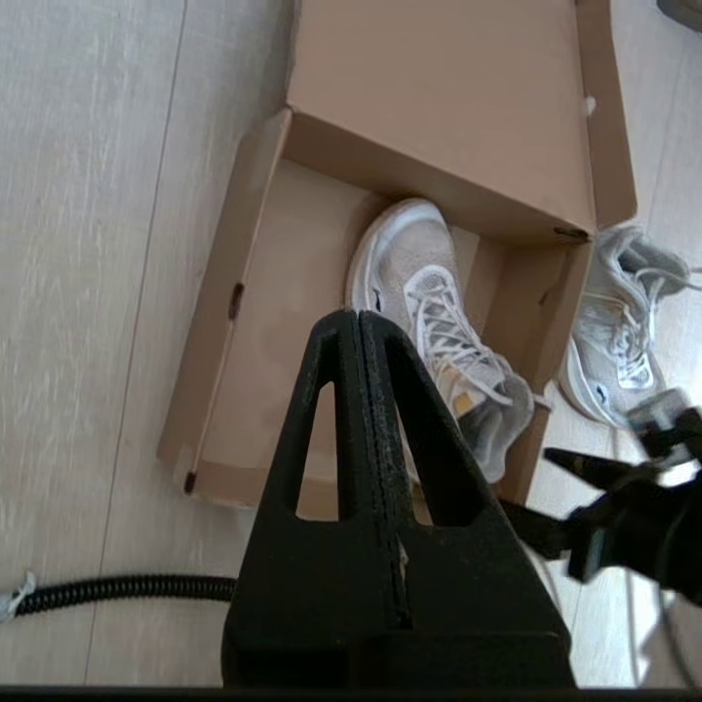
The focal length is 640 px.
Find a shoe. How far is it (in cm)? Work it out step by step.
Pixel: (403, 269)
Opposite edges: (375, 221), (504, 473)
Span in pixels = sqrt((504 - 375)^2 + (473 - 221)^2) = 283 px
Physical span: about 26.8 cm
Depth = focal length * physical span / span in pixels = 640 * 26.8 / 283 = 60.6 cm
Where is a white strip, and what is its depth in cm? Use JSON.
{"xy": [4, 603], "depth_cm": 54.2}
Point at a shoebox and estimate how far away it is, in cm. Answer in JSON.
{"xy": [454, 105], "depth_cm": 56.2}
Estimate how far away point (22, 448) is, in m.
0.55
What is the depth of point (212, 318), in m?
0.53
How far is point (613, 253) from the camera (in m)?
0.63
